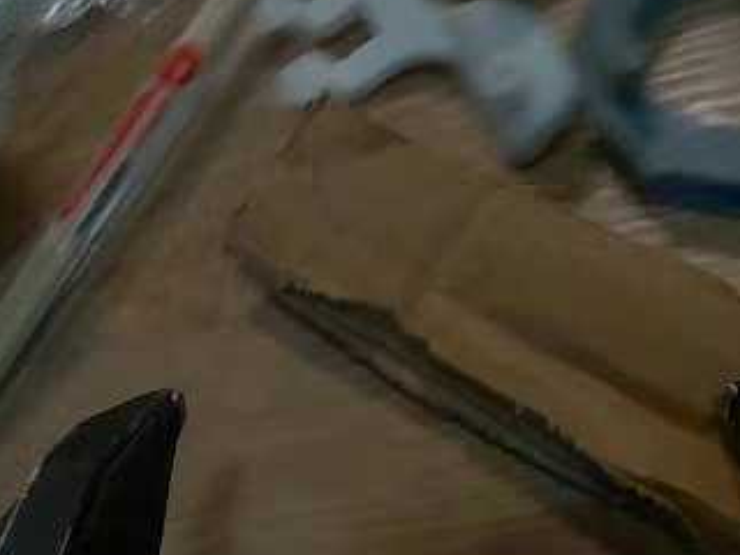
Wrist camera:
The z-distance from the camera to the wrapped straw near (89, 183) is 182 millimeters.
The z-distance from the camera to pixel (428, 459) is 134 millimeters.
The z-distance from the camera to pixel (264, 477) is 145 millimeters.
